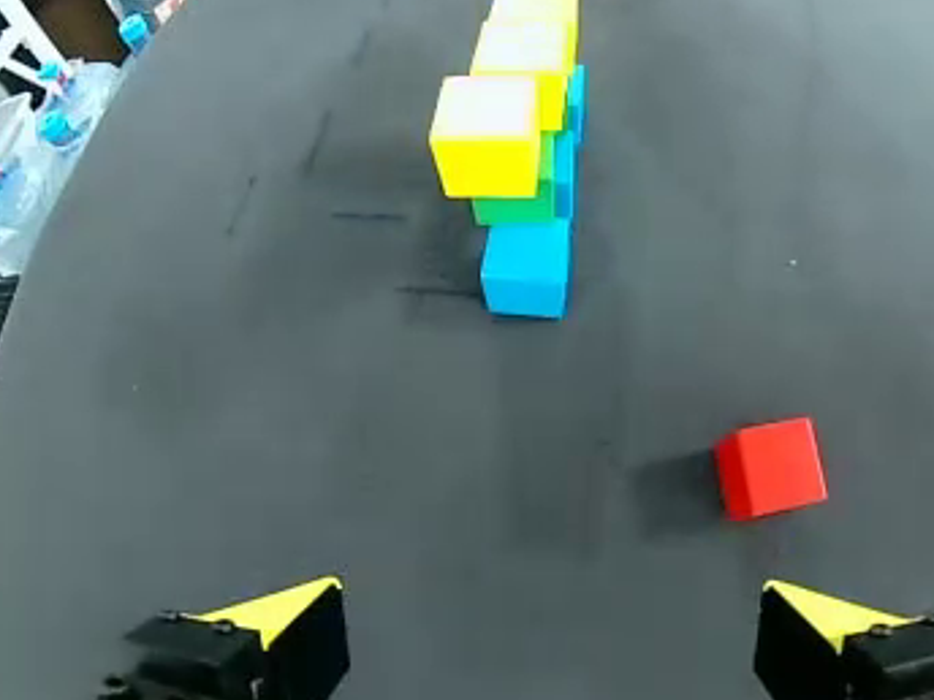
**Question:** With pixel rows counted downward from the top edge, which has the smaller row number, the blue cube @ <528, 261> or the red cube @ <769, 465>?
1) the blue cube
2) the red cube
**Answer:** 1

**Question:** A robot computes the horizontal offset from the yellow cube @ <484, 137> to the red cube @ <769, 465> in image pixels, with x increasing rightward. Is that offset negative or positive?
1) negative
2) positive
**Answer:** 2

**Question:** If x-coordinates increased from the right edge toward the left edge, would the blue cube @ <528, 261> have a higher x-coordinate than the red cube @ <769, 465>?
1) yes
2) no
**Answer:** 1

